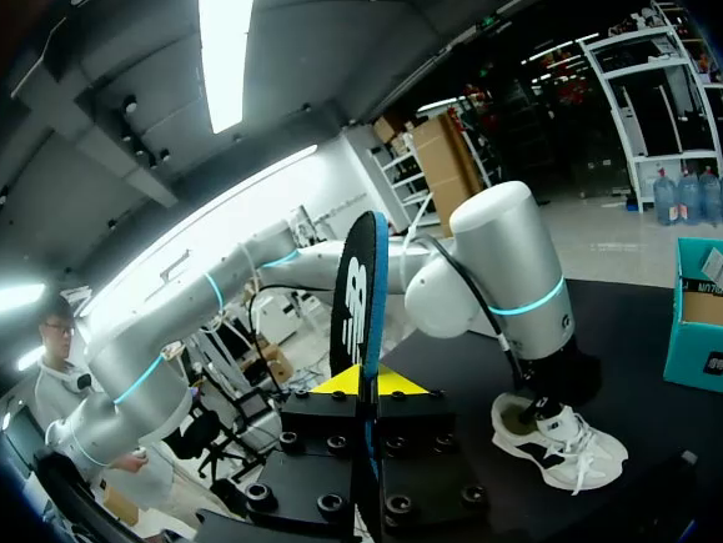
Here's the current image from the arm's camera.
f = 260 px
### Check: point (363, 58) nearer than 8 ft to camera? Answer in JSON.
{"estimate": false}

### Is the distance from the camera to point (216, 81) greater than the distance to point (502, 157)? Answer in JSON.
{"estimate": false}

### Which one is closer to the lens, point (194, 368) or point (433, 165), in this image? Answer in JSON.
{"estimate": "point (194, 368)"}

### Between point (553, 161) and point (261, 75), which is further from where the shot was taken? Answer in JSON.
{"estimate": "point (553, 161)"}

